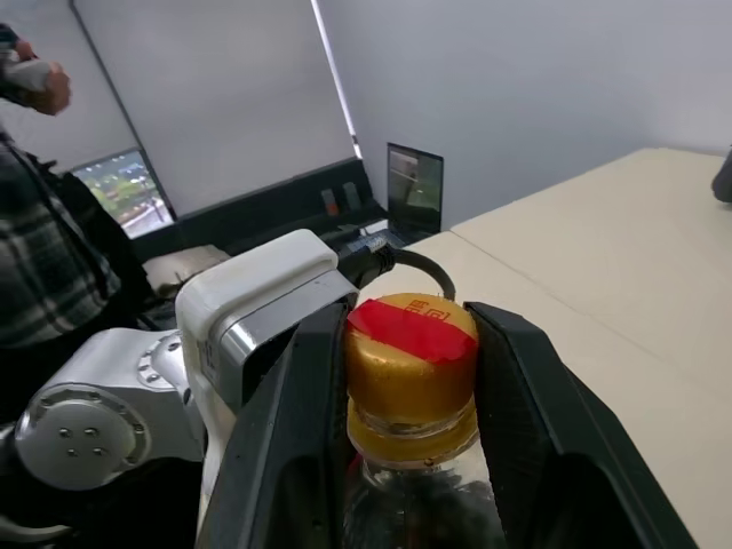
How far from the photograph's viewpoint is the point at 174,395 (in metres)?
0.20

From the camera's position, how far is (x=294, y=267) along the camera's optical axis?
0.12m

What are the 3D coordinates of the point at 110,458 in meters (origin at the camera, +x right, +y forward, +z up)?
(-0.119, 0.215, -0.088)

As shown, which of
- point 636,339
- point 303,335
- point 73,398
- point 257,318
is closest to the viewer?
point 303,335

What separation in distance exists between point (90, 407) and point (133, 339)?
0.04 meters

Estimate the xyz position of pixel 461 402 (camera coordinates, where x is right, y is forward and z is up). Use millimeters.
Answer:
(19, 84, -24)

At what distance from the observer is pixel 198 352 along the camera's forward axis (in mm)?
117

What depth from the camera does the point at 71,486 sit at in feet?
0.73

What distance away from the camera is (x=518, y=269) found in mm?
541

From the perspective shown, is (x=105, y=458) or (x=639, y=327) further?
(x=639, y=327)

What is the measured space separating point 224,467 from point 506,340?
0.159 feet

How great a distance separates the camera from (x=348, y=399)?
9.3cm

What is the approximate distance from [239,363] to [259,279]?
0.02m

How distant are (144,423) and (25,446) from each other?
0.06 metres

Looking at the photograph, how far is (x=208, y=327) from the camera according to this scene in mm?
111

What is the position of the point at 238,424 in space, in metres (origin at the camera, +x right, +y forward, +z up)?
(-0.017, 0.065, -0.022)

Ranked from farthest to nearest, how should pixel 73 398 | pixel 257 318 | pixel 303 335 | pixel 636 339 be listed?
pixel 636 339 → pixel 73 398 → pixel 257 318 → pixel 303 335

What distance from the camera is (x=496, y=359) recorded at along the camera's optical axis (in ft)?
0.26

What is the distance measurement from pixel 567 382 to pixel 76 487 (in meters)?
0.25

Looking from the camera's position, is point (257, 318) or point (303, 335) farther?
point (257, 318)

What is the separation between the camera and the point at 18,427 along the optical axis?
213 mm

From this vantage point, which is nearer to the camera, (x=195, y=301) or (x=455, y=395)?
(x=455, y=395)

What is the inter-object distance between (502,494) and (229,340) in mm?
68
